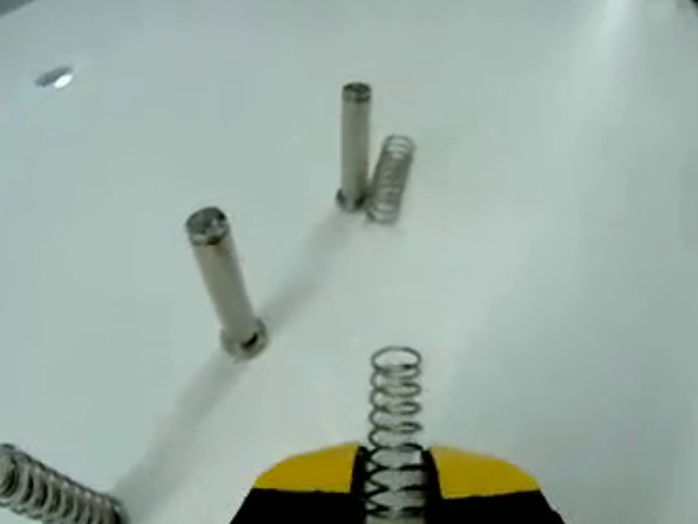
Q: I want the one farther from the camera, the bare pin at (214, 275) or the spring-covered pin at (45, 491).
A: It's the bare pin.
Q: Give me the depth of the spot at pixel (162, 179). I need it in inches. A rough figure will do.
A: About 8 inches from the camera.
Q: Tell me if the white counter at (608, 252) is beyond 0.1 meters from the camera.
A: yes
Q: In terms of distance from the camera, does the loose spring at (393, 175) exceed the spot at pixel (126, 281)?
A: yes
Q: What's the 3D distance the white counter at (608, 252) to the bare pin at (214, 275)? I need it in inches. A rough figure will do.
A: 7 inches
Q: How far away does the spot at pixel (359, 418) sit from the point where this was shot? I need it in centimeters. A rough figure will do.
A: The depth is 14 centimeters.
